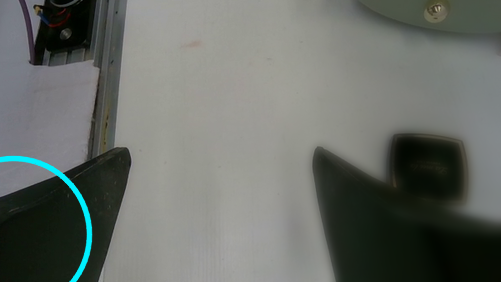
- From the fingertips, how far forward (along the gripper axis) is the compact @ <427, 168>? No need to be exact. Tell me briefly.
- Something like 76 mm.
